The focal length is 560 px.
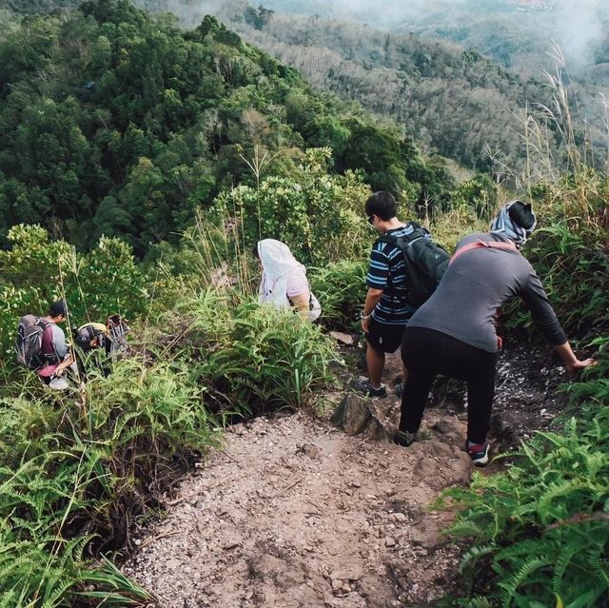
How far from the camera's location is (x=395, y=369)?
3.82m

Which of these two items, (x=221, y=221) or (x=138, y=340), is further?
(x=221, y=221)

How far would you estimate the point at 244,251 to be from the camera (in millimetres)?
4340

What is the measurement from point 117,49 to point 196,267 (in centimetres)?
4812

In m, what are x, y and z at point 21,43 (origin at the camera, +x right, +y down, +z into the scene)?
(-26.24, -24.16, 51.53)

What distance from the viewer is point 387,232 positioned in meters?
2.96

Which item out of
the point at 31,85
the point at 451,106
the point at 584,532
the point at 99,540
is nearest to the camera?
the point at 584,532

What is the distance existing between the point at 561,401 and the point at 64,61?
57.0m

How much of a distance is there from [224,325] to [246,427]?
603 mm

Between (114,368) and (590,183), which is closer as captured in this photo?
(114,368)

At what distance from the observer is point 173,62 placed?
133 ft

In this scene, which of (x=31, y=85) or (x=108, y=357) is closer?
(x=108, y=357)

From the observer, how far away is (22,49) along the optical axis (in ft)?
168

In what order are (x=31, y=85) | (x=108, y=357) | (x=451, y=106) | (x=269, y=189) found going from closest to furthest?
(x=108, y=357) < (x=269, y=189) < (x=31, y=85) < (x=451, y=106)

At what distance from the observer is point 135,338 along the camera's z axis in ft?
11.2

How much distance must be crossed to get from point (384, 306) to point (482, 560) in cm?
157

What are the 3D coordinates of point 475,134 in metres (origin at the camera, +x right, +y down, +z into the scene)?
(18.16, -18.01, 59.12)

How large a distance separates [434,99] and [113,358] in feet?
246

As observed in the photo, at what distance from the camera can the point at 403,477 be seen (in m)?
2.49

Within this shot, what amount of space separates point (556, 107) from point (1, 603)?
4.09 meters

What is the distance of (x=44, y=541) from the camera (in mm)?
2086

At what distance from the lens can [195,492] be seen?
96.4 inches

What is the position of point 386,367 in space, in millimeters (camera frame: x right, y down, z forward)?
(571, 443, 3859)
